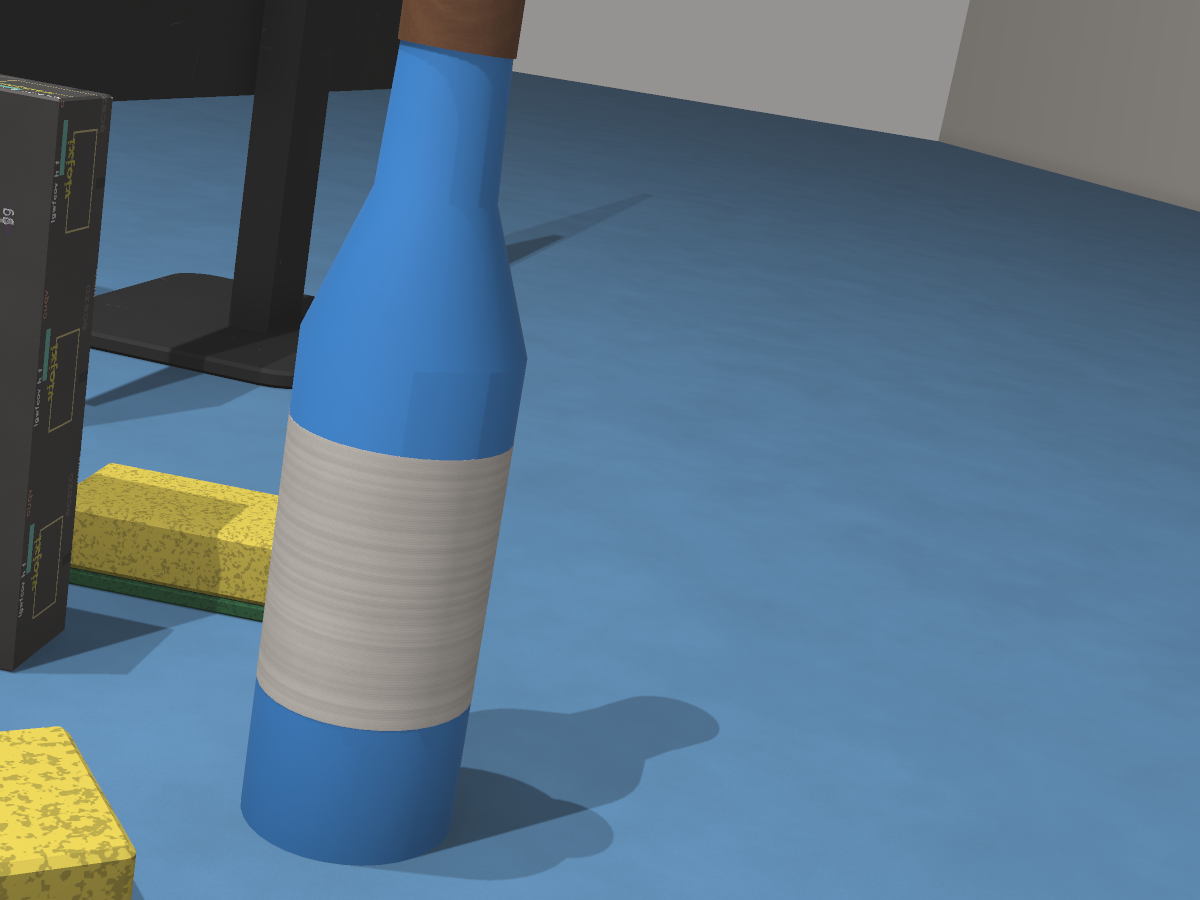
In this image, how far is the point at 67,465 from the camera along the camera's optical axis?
516 millimetres

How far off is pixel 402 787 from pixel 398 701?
2.6 centimetres

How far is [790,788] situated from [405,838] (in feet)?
0.469

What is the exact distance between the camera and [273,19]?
924mm

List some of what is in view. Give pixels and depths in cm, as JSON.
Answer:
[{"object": "monitor", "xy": [279, 157], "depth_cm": 94.2}]

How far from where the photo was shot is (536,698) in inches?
21.85

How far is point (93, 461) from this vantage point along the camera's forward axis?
0.717 m

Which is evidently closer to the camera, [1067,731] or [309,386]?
[309,386]

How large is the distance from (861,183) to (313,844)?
2761 mm

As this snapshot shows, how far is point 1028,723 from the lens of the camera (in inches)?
24.01

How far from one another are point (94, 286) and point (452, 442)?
6.67 inches

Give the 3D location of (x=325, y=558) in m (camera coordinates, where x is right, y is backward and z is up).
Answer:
(-0.070, -0.411, -0.028)

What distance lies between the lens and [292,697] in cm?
42.3

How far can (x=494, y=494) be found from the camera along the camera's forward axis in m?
0.422

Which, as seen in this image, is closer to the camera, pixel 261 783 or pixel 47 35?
pixel 261 783

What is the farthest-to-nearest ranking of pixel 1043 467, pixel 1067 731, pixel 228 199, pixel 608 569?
pixel 228 199, pixel 1043 467, pixel 608 569, pixel 1067 731

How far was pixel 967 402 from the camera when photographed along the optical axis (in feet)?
3.898

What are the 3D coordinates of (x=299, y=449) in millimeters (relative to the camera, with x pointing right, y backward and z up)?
(-77, -413, 0)
